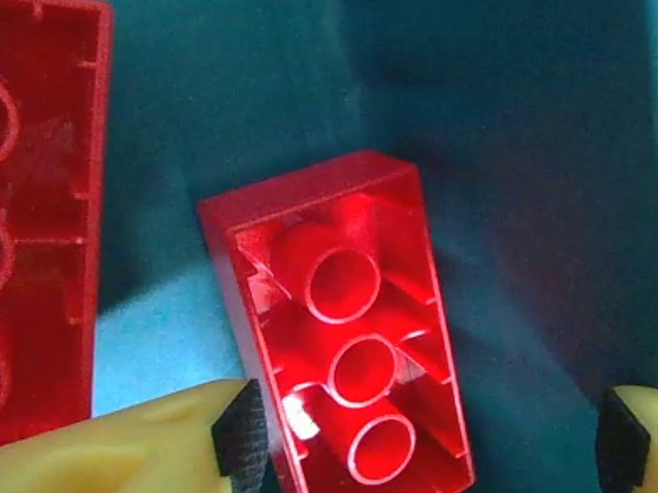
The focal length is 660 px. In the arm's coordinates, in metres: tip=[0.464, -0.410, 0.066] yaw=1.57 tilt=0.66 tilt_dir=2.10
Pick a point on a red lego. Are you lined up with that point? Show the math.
Red lego: at (341, 344)
Going straight down, the gripper lands at: (366, 365)
Gap right in the image: about -0.004 m
Gap up in the image: about 0.005 m
Image right, in the arm's axes = (cos(yaw), sin(yaw)) = (cos(1.57), sin(1.57)) = (0.001, 1.000)
Image up, in the arm's axes = (-sin(yaw), cos(yaw)) = (-1.000, 0.001)
Move = gap right * image right + gap up * image up = -0.004 * (0.001, 1.000) + 0.005 * (-1.000, 0.001) = (-0.005, -0.004) m
Goal = tip + move = (0.464, -0.410) + (-0.005, -0.004) = (0.459, -0.414) m
Length of the move = sqrt((-0.005)^2 + (-0.004)^2) = 0.006 m
Lined up (within 0.02 m)? 0.006 < 0.02, so yes
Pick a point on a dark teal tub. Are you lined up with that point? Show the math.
Dark teal tub: at (487, 2)
Going straight down, the gripper lands at: (366, 365)
Gap right in the image: about 0.008 m
Gap up in the image: about 0.058 m
Image right, in the arm's axes = (cos(yaw), sin(yaw)) = (cos(1.57), sin(1.57)) = (0.001, 1.000)
Image up, in the arm's axes = (-sin(yaw), cos(yaw)) = (-1.000, 0.001)
Move = gap right * image right + gap up * image up = 0.008 * (0.001, 1.000) + 0.058 * (-1.000, 0.001) = (-0.058, 0.008) m
Goal = tip + move = (0.464, -0.410) + (-0.058, 0.008) = (0.406, -0.402) m
Length of the move = sqrt((-0.058)^2 + 0.008^2) = 0.059 m
Lined up (within 0.02 m)? 0.059 >= 0.02, so no
